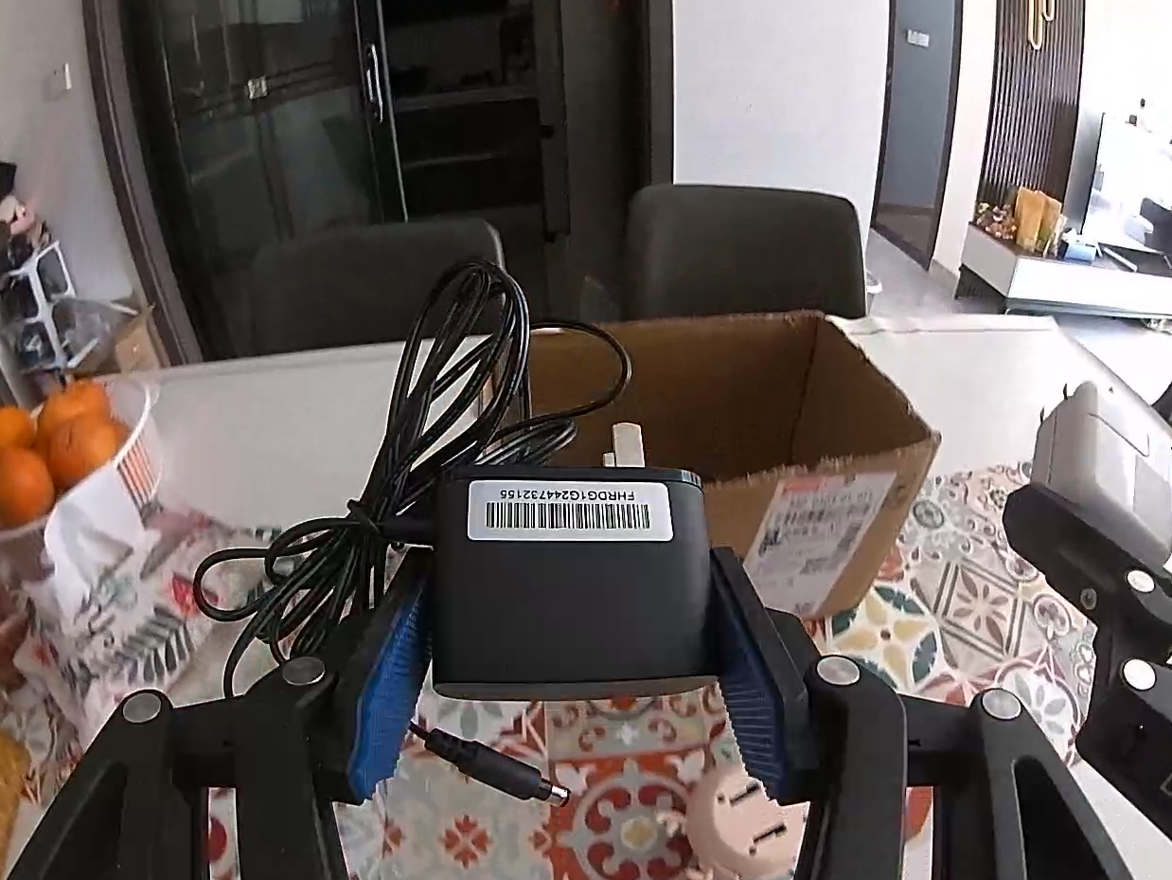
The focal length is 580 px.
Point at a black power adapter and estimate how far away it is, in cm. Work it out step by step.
Position in the image: (570, 583)
Edges: (431, 584), (712, 582)
Size in pixels = sqrt((712 - 431)^2 + (584 - 582)^2) = 281 px
Actual size: about 5.1 cm
Distance from the camera = focal length * actual size / size in pixels = 580 * 5.1 / 281 = 10.5 cm
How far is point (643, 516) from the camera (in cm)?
10.6
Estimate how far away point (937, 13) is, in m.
2.520
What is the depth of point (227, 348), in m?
1.701
